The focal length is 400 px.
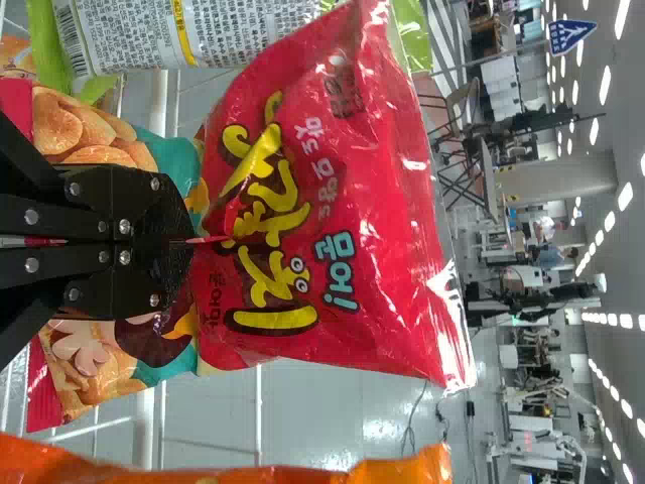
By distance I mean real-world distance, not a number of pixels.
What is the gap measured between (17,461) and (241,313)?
0.140 meters

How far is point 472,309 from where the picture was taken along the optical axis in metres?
3.969

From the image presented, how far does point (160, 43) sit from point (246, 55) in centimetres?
4.5

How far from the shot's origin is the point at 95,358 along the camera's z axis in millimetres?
167

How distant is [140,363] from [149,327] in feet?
0.056

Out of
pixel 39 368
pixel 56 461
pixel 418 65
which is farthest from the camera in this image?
pixel 418 65

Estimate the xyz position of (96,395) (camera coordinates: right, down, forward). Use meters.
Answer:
(-0.098, 0.066, 0.166)

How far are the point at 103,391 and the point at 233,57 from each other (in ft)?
0.591

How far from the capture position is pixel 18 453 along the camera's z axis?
192 millimetres

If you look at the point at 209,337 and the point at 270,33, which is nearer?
the point at 209,337

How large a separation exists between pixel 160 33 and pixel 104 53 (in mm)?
34

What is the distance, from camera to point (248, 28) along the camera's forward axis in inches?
8.35

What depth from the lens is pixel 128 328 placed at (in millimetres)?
172

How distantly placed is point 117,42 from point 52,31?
55 mm

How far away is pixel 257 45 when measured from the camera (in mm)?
217

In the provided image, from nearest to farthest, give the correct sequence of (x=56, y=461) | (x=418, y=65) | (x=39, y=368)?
(x=39, y=368) < (x=56, y=461) < (x=418, y=65)

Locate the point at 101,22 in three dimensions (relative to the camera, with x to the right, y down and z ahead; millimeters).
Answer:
(-121, -117, 211)

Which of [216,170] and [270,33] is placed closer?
[216,170]

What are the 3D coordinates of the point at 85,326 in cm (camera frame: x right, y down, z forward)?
(-10.2, 3.7, 16.7)

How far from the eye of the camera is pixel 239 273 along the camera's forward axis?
0.159m

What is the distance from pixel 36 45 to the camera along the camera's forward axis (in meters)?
0.233

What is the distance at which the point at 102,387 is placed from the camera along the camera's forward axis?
16.7 cm
